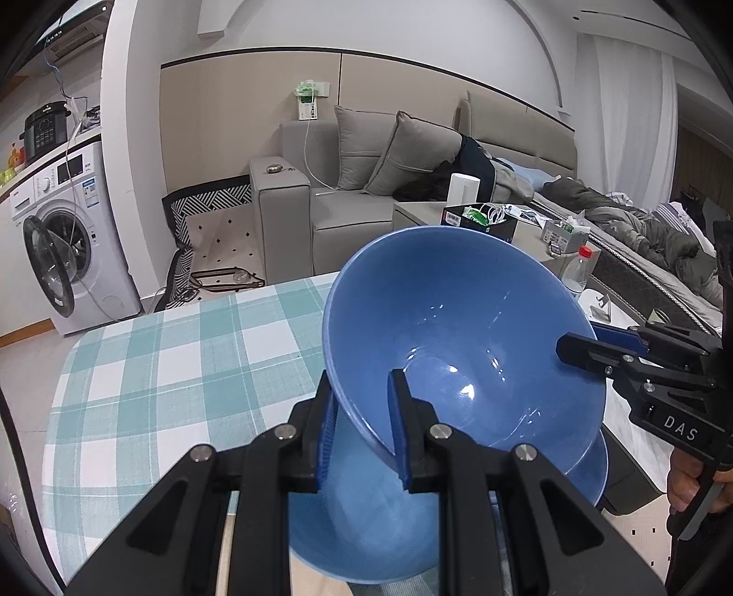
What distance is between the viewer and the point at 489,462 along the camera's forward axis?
2.69 inches

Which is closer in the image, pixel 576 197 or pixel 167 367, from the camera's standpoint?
pixel 167 367

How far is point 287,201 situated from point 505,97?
2.120m

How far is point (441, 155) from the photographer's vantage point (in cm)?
120.0

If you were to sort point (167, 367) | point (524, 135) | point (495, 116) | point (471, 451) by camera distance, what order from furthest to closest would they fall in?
1. point (524, 135)
2. point (495, 116)
3. point (167, 367)
4. point (471, 451)

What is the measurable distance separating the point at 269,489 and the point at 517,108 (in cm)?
268.0

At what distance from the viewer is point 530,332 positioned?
0.582ft

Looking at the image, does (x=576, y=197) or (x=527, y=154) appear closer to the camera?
(x=576, y=197)

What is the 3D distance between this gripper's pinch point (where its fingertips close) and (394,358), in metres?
0.050

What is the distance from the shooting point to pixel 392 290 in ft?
0.573

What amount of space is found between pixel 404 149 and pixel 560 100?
255.8cm

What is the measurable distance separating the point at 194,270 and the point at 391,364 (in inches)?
61.72

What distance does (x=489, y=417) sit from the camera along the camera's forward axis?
0.552 ft

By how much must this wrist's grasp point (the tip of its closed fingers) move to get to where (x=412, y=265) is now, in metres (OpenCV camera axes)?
(0.031, -0.060, 0.048)

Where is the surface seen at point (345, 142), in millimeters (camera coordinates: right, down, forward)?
(-100, -831, 1270)

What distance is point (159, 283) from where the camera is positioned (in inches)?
41.52

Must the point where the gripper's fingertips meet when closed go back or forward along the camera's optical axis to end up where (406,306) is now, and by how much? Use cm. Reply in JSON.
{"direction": "forward", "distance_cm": 5.4}

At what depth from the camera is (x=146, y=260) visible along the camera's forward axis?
0.955 m

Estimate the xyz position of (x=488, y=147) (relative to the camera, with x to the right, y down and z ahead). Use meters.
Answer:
(0.914, -1.161, 1.704)

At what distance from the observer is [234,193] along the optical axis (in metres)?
1.426

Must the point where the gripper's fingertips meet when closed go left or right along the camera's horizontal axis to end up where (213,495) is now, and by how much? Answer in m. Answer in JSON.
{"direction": "left", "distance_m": 0.040}

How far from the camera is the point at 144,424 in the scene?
261 mm

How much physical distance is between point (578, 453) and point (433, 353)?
0.120 meters

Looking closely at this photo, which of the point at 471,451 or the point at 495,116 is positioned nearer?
the point at 471,451

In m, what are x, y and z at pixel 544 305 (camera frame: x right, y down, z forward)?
(0.128, 0.000, 0.171)

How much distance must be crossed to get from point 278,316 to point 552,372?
0.405 metres

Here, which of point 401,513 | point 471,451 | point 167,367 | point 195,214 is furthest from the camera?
point 195,214
